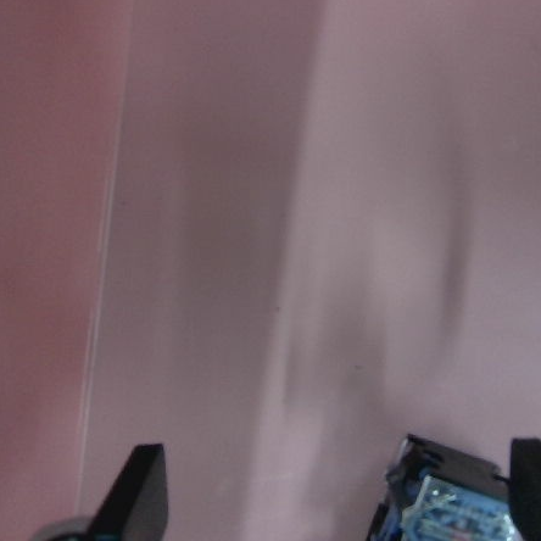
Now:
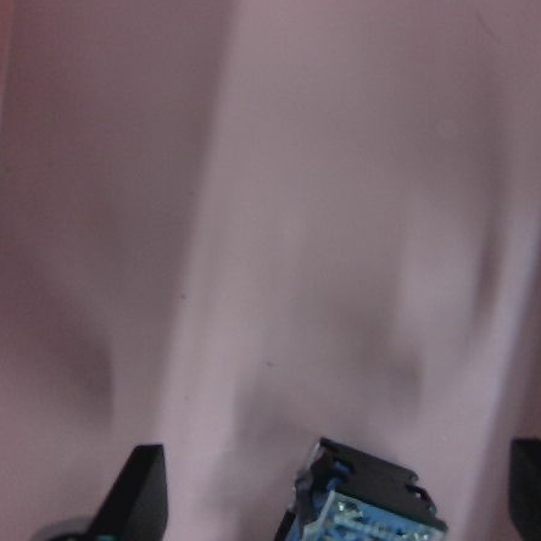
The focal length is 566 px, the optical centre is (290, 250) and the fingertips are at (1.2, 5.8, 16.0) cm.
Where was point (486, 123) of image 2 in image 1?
out of view
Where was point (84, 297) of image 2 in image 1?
[189, 315]
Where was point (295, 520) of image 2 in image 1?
[390, 509]
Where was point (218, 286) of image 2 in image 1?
[309, 298]
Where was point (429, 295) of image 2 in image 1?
[502, 297]
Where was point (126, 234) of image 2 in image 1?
[225, 255]
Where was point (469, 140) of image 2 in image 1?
[531, 153]
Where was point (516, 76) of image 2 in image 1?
out of view
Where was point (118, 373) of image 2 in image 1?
[220, 383]
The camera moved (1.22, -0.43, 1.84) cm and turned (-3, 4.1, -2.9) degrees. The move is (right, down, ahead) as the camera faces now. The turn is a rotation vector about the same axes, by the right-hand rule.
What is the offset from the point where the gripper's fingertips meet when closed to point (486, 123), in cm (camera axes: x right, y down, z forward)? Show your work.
Match in image 1: out of view, so can't triangulate
Depth by eye ≈ 15.7 cm
Right of the camera = (x − centre x) × depth ÷ focal length = (486 − 290) × 15.7 ÷ 566 = 5.4 cm
Down from the camera = (y − centre y) × depth ÷ focal length = (123 − 250) × 15.7 ÷ 566 = -3.5 cm
From the fingertips = (right, down, depth) − fingertips = (5.4, -3.5, 15.7) − (1.2, 5.8, 16.0) = (4.2, -9.3, -0.3) cm
Between the fingers? no
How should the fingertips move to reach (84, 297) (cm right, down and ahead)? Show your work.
Match in image 1: (189, 315)
Lens distortion: small
Without the rotation = (189, 315) rotated by (3, -4.1, 2.9) degrees = (145, 280)
Parallax in x = 145 − 84 = 61 px
Pixels from centre = 145 − 290 = -145 px
Depth = (focal length × move right − pixels from centre × move ahead) ÷ parallax = (566 × 1.22 − (-145) × 1.84) ÷ 61 = (690.52 − (-266.8)) ÷ 61 = 957.32 ÷ 61 = 15.7 cm
Right of the camera = (x − centre x) × depth ÷ focal length = (84 − 290) × 15.7 ÷ 566 = -5.7 cm
Down from the camera = (y − centre y) × depth ÷ focal length = (297 − 250) × 15.7 ÷ 566 = 1.3 cm
From the fingertips = (right, down, depth) − fingertips = (-5.7, 1.3, 15.7) − (1.2, 5.8, 16.0) = (-6.9, -4.5, -0.3) cm
Between the fingers? no
